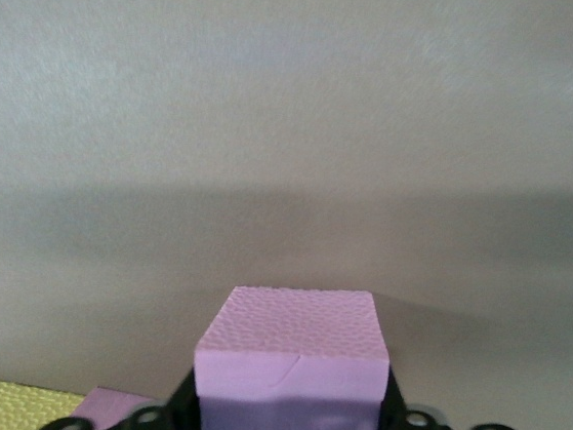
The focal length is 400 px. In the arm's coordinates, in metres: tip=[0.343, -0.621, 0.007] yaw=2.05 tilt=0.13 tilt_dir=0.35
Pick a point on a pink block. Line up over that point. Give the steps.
Pink block: pixel (110, 407)
Where the gripper would land: (292, 391)
Gap right in the picture: about -0.082 m
Gap up in the picture: about -0.013 m
Picture right, in the arm's axes = (cos(yaw), sin(yaw)) = (cos(2.05), sin(2.05)) = (-0.461, 0.887)
Picture up, in the arm's axes = (-sin(yaw), cos(yaw)) = (-0.887, -0.461)
Move = gap right * picture right + gap up * picture up = -0.082 * (-0.461, 0.887) + (-0.013) * (-0.887, -0.461) = (0.049, -0.067) m
New position = tip + move = (0.343, -0.621) + (0.049, -0.067) = (0.392, -0.688) m
Length of the move = sqrt(0.049^2 + (-0.067)^2) = 0.083 m
Lined up to begin with (within 0.02 m)? 0.083 >= 0.02, so no
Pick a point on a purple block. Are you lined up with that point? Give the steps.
Purple block: pixel (292, 380)
Where the gripper would land: (292, 391)
Gap right in the picture: about 0.004 m
Gap up in the picture: about 0.029 m
Picture right, in the arm's axes = (cos(yaw), sin(yaw)) = (cos(2.05), sin(2.05)) = (-0.461, 0.887)
Picture up, in the arm's axes = (-sin(yaw), cos(yaw)) = (-0.887, -0.461)
Move = gap right * picture right + gap up * picture up = 0.004 * (-0.461, 0.887) + 0.029 * (-0.887, -0.461) = (-0.028, -0.010) m
New position = tip + move = (0.343, -0.621) + (-0.028, -0.010) = (0.315, -0.631) m
Length of the move = sqrt((-0.028)^2 + (-0.010)^2) = 0.030 m
Lined up (within 0.02 m)? 0.030 >= 0.02, so no
